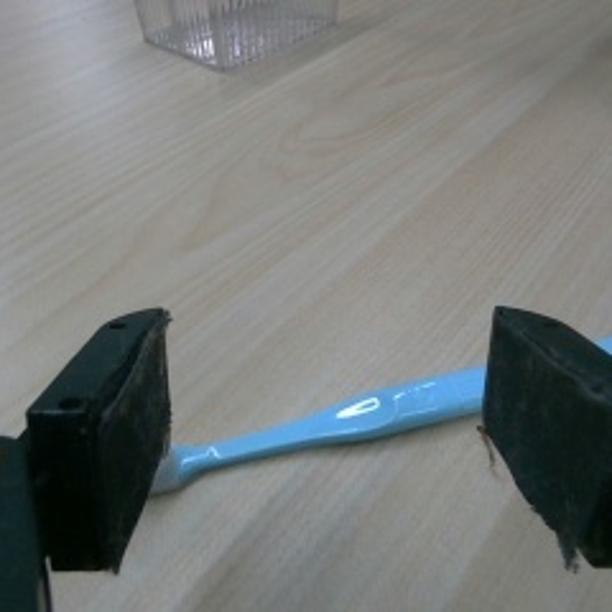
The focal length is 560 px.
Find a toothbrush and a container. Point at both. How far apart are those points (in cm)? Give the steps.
Toothbrush: pixel (414, 404), depth ≈ 14.9 cm
Container: pixel (228, 31), depth ≈ 28.8 cm
Offset in the image plane ≈ 18.2 cm
Depth offset = 28.8 - 14.9 = 13.9 cm
Distance = sqrt(offset in the image plane^2 + depth offset^2) = sqrt(18.2^2 + 13.9^2) = 22.9 cm
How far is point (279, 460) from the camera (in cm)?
14.4
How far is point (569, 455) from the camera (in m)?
0.074
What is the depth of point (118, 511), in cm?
7.3
